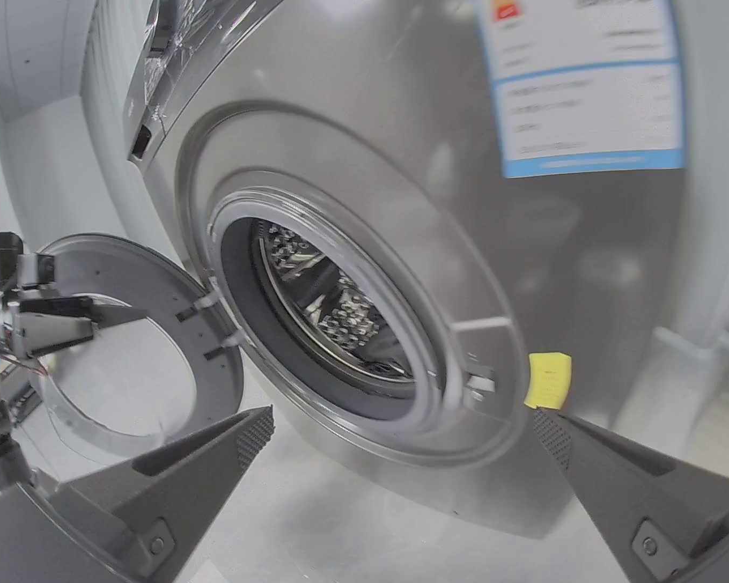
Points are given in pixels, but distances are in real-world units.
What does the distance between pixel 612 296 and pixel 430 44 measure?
0.398ft

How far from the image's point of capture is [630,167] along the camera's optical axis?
6.0 centimetres

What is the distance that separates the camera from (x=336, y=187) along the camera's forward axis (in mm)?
151

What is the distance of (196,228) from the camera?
323mm

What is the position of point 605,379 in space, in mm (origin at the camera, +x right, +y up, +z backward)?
(122, -49, -109)

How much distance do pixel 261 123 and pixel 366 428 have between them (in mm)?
348

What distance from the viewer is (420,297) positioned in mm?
164

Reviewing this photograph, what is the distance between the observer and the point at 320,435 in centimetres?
51.6

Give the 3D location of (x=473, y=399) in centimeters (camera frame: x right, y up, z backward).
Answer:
(7.9, -8.1, -18.9)

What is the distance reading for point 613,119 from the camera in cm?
5.6

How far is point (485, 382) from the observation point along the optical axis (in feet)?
0.559

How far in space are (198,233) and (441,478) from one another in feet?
1.442

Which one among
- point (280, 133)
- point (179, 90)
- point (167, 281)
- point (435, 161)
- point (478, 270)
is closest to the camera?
point (435, 161)

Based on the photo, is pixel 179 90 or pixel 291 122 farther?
pixel 179 90

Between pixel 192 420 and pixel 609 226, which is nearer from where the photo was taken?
pixel 609 226

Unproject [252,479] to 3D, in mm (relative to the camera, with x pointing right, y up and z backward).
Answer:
(-310, -506, -656)

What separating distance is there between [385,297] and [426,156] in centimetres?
9.4

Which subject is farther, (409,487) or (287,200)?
(409,487)

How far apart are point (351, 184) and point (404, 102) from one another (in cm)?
5.6

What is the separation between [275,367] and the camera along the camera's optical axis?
42.7 cm

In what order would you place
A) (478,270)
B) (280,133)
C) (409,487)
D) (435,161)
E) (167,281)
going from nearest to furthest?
1. (435,161)
2. (478,270)
3. (280,133)
4. (167,281)
5. (409,487)

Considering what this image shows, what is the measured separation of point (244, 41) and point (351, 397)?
1.367 ft

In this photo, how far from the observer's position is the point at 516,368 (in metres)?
0.143
